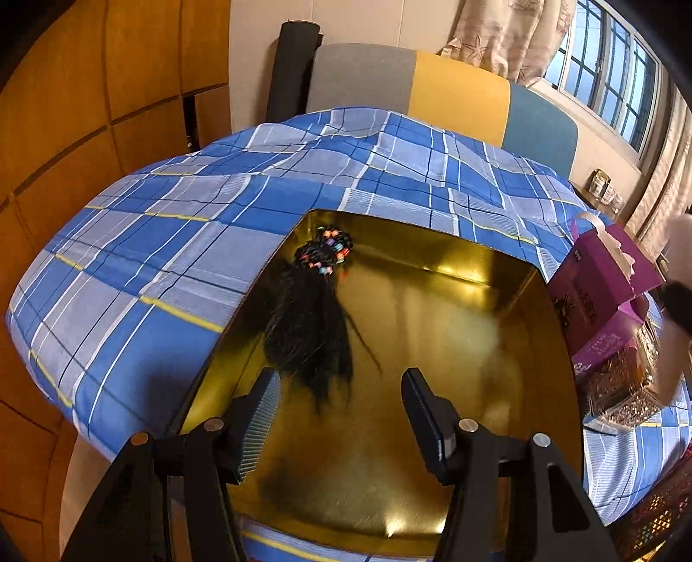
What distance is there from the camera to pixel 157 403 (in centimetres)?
17.3

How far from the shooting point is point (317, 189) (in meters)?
0.388

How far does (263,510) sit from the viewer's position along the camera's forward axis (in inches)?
5.22

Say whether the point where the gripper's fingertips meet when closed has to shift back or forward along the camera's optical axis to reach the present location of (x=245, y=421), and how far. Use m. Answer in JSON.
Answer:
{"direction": "back", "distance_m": 0.052}

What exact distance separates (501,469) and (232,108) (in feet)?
5.224

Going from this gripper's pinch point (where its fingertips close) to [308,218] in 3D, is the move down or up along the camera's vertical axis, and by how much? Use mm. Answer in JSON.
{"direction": "up", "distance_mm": 124}

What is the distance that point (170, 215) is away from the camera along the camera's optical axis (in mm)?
354

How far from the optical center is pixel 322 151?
516 millimetres

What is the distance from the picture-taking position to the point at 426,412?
0.082 metres

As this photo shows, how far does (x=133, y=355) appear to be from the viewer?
0.649ft

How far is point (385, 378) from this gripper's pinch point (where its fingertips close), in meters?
0.091

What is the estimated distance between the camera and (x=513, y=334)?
0.243 m

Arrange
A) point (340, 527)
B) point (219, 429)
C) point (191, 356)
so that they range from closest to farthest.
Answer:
point (219, 429) < point (340, 527) < point (191, 356)

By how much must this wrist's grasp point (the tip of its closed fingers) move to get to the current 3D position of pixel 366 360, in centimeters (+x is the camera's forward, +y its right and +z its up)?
(8.8, 2.3, -1.4)

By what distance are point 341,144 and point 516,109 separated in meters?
0.765

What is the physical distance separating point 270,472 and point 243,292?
6.87 inches

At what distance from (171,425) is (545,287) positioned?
1.237 ft

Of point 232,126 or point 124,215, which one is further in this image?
point 232,126

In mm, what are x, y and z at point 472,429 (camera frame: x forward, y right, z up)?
(70, 42, -40)

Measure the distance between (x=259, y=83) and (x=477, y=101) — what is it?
1009mm

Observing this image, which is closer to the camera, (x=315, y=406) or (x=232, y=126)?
(x=315, y=406)

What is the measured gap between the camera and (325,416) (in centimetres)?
18.5

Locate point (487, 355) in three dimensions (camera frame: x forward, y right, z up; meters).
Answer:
(0.228, 0.144, -0.052)

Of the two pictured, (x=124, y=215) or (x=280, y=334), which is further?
(x=124, y=215)

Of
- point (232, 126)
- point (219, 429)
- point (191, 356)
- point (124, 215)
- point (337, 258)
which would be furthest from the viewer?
point (232, 126)

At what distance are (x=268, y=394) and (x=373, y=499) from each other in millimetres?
120

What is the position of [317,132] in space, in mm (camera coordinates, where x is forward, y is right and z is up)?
(617, -60, 462)
